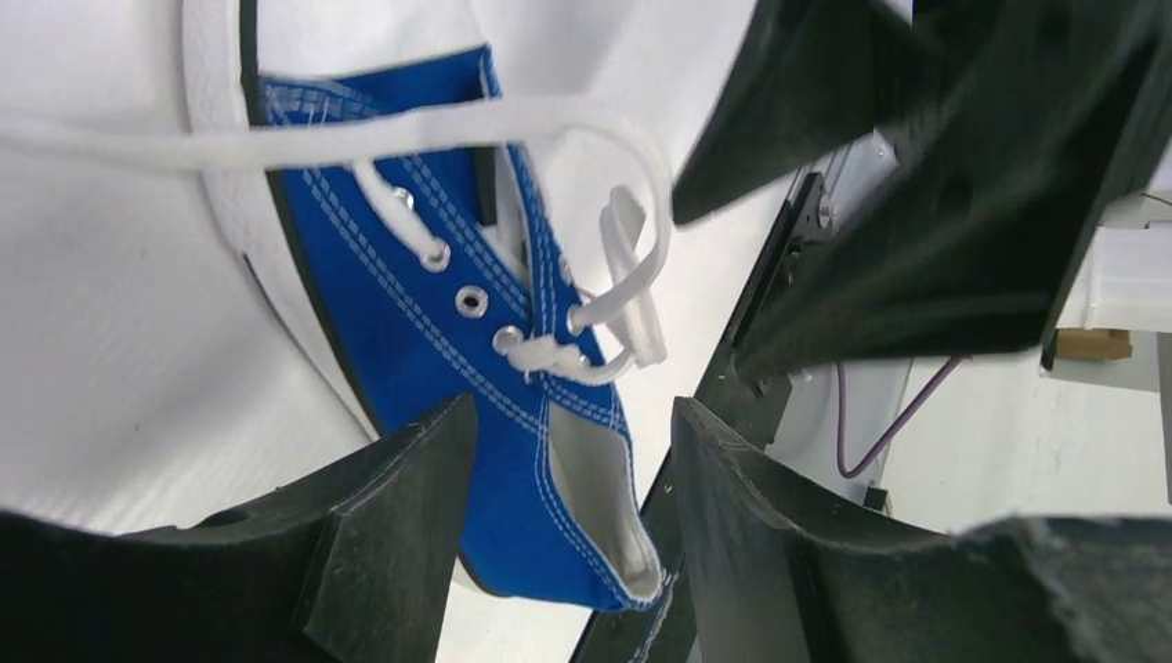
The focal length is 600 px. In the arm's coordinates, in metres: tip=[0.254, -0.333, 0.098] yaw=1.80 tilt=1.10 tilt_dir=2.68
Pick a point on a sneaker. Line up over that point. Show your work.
Sneaker: pixel (355, 151)
Where the gripper would land: (444, 377)
Offset right in the image ≈ -0.027 m
Offset up in the image ≈ 0.063 m
Image right, in the arm's axes = (cos(yaw), sin(yaw)) = (cos(1.80), sin(1.80)) = (-0.227, 0.974)
Image up, in the arm's axes = (-sin(yaw), cos(yaw)) = (-0.974, -0.227)
Move = offset right × image right + offset up × image up = -0.027 × (-0.227, 0.974) + 0.063 × (-0.974, -0.227) = (-0.055, -0.041) m
Target = tip + move = (0.254, -0.333) + (-0.055, -0.041) = (0.199, -0.374) m
Length of the move = √((-0.055)² + (-0.041)²) = 0.069 m
Lined up to begin with (within 0.02 m)? 0.069 ≥ 0.02, so no
